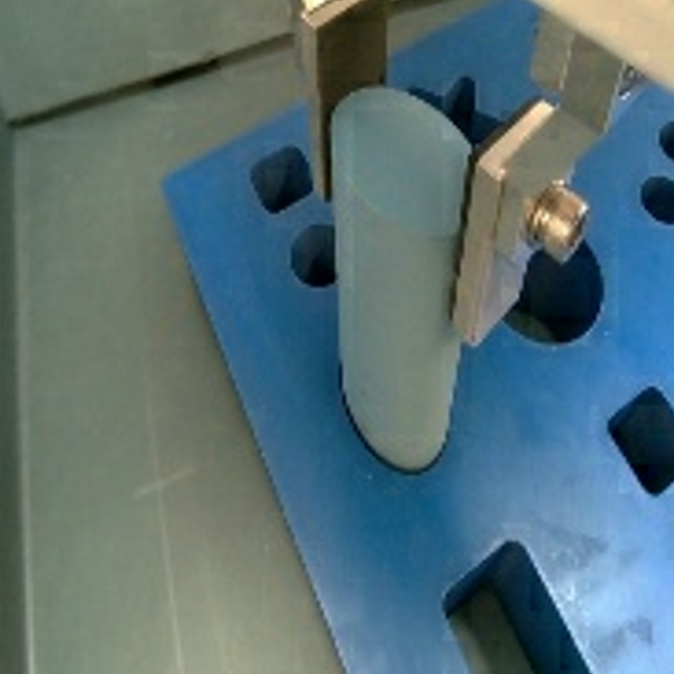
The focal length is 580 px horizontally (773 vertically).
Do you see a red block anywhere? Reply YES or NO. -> NO
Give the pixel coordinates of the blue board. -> (340, 598)
